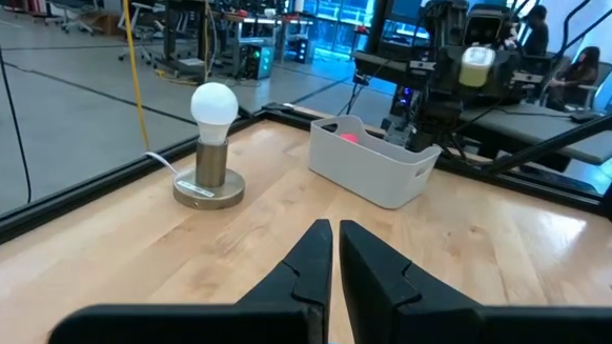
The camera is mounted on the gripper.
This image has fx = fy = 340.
Seen from the camera, the point at (542, 173) lies at a depth of 0.78 m.
The segment joining the point at (20, 25) and the point at (305, 3) has a length of 4.23 m.
The point at (24, 289) has a depth from the camera of 0.29 m.
From the look of it, the point at (505, 245) is 0.50 m from the camera.
The 3D distance between the point at (505, 245) and the point at (24, 289) comes to 0.57 m.
The range from the camera to the point at (159, 103) is 3.37 m.
The point at (20, 25) is at a depth of 4.94 m.
Straight-line distance, the point at (542, 173) to the point at (368, 45): 0.71 m.
